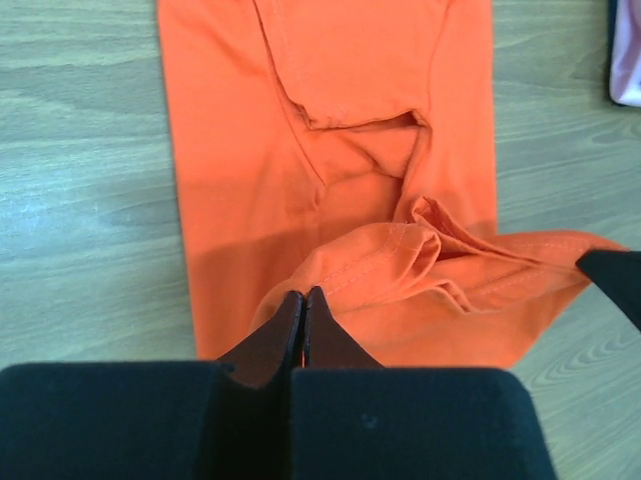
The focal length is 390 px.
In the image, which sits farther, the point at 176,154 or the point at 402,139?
the point at 402,139

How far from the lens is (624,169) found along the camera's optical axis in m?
0.382

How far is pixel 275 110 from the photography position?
238mm

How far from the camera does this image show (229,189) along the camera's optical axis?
0.232m

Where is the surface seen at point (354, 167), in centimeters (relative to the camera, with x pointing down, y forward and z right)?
(-5.1, 25.7, 2.0)

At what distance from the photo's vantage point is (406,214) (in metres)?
0.262

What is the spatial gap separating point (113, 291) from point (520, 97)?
0.330 meters

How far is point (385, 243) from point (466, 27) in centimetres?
20.7

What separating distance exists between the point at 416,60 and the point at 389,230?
15.4 cm

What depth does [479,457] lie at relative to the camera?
29 millimetres

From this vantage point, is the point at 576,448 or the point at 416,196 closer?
the point at 416,196

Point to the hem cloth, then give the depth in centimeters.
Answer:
(401, 271), 16.7 centimeters

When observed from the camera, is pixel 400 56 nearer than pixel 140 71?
No

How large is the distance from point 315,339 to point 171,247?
0.159 meters

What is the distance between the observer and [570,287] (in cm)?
22.5

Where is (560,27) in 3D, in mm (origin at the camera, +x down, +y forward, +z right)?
(-184, 328, 201)

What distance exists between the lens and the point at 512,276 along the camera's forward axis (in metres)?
0.214

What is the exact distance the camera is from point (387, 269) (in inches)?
6.54
